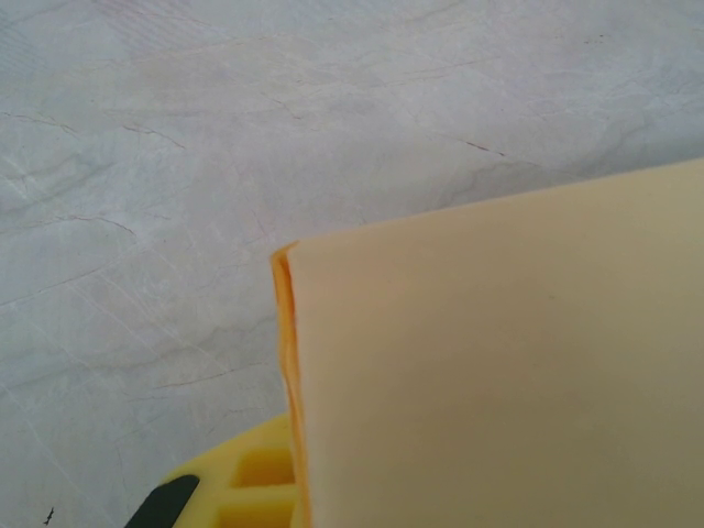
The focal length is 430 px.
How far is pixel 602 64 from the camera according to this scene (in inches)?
7.82

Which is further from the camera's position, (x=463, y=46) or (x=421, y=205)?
(x=463, y=46)

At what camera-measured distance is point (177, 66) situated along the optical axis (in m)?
0.268

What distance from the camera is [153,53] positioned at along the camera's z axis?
0.282 m

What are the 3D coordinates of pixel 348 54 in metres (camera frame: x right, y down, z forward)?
(0.001, -0.118, 0.240)

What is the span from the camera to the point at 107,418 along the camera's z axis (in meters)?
0.156

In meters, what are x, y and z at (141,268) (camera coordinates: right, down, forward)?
(-0.090, 0.002, 0.189)

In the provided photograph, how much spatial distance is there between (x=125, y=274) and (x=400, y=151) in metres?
0.134

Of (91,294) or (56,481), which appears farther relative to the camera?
(91,294)

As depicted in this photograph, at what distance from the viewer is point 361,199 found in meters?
0.185

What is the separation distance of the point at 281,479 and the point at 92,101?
0.281 metres

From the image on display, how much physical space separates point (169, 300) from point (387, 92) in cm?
14.3

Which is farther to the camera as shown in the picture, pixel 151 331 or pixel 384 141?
pixel 384 141

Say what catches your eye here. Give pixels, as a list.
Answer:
- panel (506, 364)

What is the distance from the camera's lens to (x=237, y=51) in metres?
0.263

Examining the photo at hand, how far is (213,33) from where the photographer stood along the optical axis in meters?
0.280

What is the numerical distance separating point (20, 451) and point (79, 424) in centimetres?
2.3

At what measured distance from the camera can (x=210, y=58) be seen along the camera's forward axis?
0.870 feet
